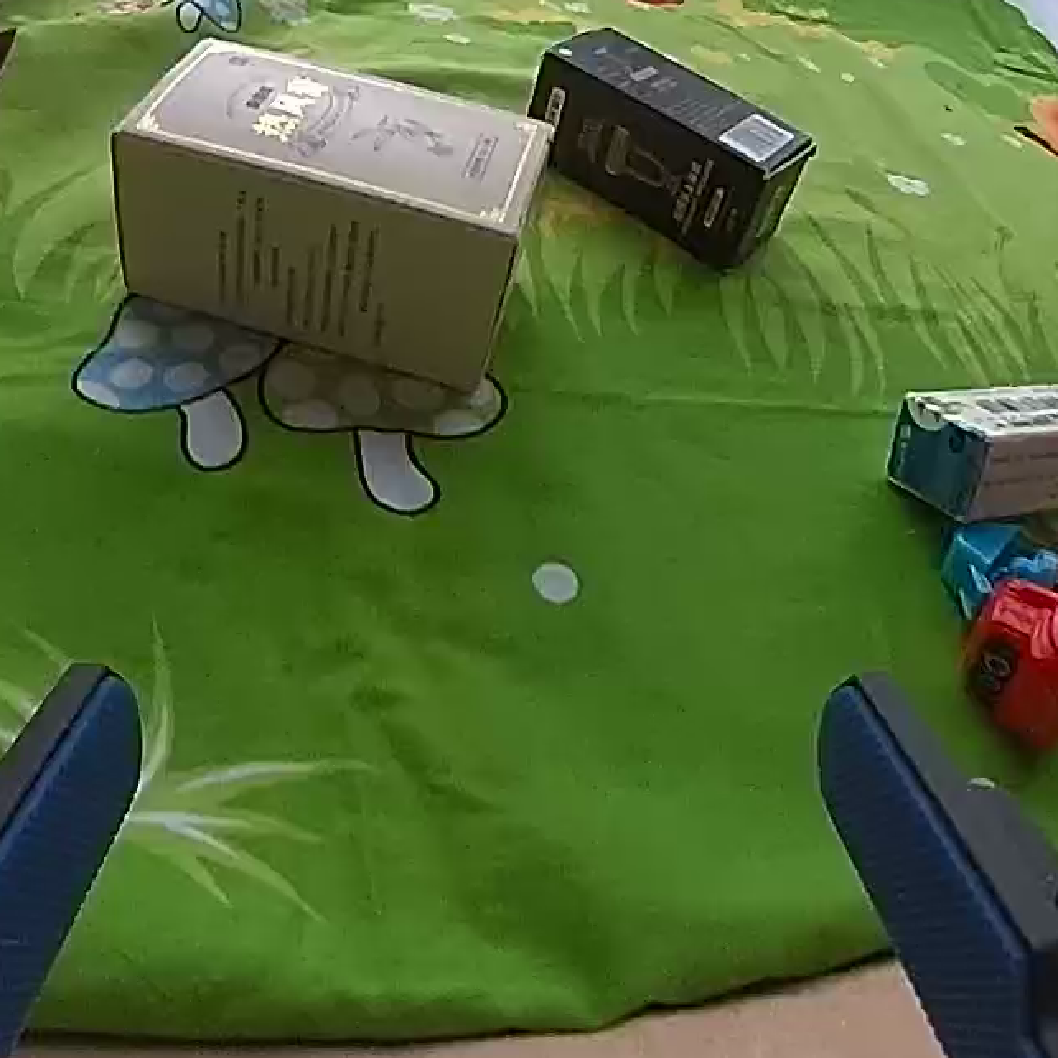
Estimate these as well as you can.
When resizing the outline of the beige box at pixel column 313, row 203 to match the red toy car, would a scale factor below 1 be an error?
No.
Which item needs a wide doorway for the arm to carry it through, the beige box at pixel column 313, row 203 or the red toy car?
The beige box.
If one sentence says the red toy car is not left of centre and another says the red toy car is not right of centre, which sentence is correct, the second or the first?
The first.
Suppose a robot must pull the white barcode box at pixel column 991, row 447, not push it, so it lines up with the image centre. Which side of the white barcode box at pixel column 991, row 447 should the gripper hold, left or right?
Left.
